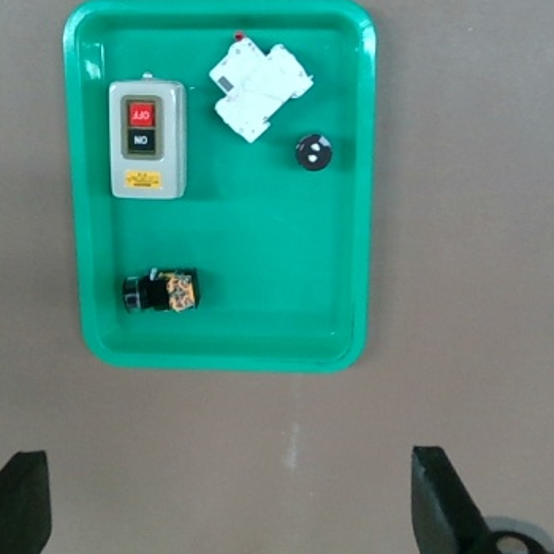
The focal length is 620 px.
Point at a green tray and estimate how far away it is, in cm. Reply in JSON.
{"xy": [273, 233], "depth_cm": 57.1}
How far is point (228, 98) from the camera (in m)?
0.512
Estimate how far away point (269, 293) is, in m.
0.585
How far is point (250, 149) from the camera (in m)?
0.555
